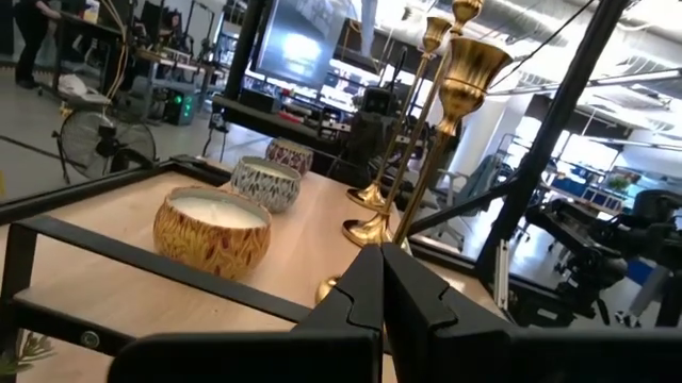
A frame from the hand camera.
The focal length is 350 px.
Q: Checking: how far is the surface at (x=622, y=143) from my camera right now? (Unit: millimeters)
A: 4701mm.
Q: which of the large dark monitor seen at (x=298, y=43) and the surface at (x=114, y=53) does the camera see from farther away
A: The surface at (x=114, y=53).
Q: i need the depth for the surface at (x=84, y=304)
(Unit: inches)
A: 5.6in.
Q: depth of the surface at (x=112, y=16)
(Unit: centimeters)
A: 398.8cm.
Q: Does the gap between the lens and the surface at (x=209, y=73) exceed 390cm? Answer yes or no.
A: Yes.
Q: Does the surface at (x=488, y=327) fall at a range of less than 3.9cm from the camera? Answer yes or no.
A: No.
